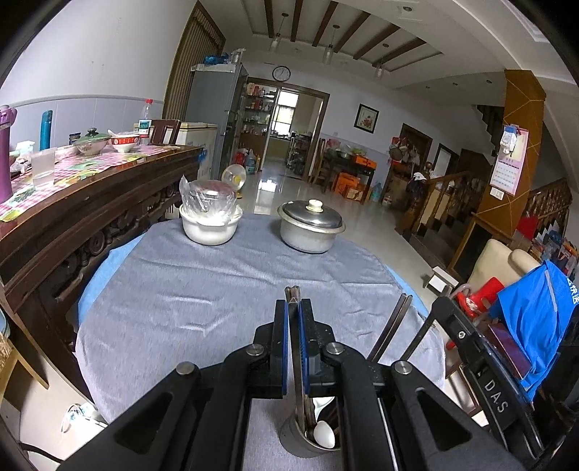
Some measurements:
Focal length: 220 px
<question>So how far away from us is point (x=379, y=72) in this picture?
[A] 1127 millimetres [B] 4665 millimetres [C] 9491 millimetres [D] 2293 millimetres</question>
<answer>D</answer>
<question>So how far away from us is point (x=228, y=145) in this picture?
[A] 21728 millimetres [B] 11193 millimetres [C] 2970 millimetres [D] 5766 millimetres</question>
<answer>C</answer>
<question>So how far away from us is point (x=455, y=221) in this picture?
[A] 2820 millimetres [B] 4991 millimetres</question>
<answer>A</answer>
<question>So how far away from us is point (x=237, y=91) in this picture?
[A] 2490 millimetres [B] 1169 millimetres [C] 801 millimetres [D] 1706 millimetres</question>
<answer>A</answer>
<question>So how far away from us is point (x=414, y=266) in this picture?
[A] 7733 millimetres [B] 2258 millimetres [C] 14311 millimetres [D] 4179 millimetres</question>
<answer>B</answer>
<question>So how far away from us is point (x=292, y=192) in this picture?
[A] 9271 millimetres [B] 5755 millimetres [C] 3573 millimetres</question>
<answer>C</answer>
